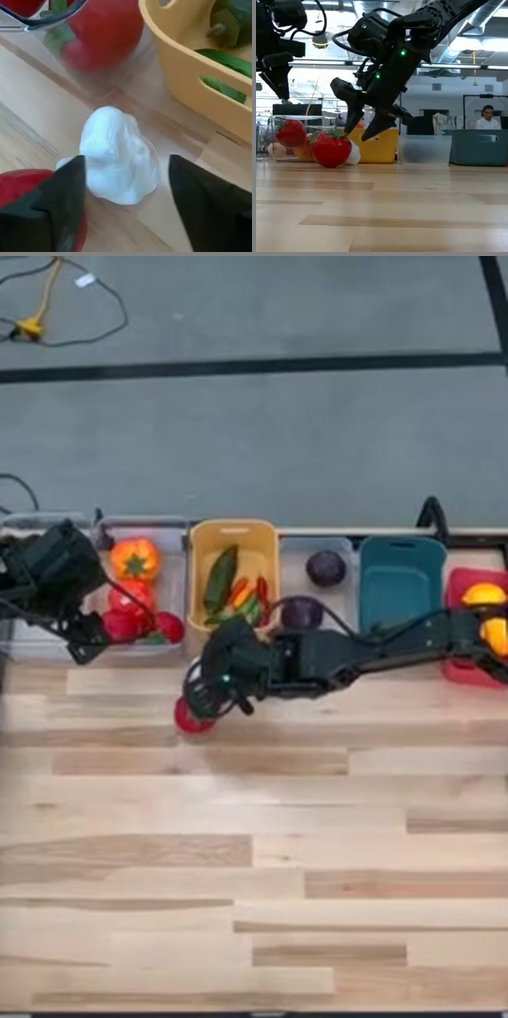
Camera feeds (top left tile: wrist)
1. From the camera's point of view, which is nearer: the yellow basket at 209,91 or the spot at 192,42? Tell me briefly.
Going with the yellow basket at 209,91.
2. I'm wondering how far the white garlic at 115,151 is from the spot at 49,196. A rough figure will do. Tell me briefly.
Straight line: 56 millimetres.
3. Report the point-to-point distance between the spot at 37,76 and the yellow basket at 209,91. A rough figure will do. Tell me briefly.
Best guess: 151 millimetres.
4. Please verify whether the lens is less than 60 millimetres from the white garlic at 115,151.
no
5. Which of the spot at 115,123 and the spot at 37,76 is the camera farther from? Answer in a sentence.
The spot at 37,76 sits farther back.
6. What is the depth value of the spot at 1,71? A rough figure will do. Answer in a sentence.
Its depth is about 210 millimetres.
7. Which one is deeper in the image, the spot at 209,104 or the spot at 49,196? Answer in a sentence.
The spot at 209,104 is deeper.
